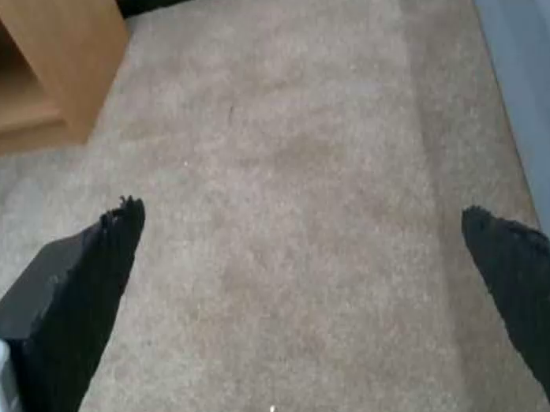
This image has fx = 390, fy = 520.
Along the camera's viewing axis, point column 203, row 140 is 0.747 m out.
Looking through the camera, point column 321, row 391 is about 0.458 m away.
The z-distance from the camera to point column 263, row 394 is 0.473 m.
